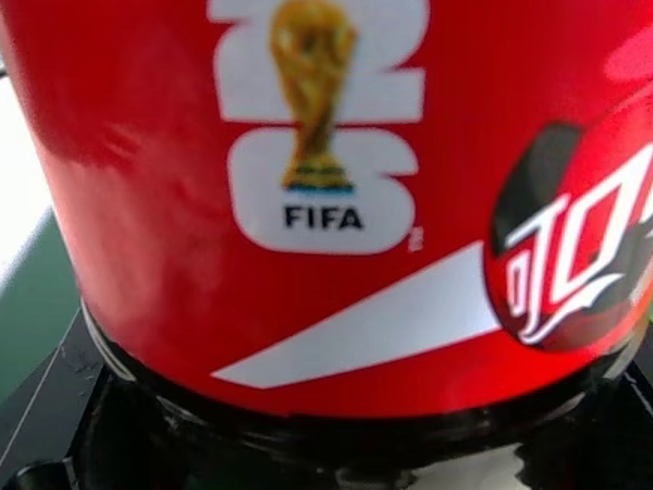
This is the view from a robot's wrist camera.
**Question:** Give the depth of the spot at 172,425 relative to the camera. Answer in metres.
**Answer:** ~0.060 m

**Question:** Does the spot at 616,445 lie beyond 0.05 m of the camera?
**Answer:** yes

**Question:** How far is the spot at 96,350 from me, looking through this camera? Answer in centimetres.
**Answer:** ~6.9 cm

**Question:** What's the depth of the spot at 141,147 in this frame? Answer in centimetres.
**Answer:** ~4.8 cm

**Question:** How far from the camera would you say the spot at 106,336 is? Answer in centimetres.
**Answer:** ~6.1 cm

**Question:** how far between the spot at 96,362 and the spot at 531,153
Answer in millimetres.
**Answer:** ~52 mm

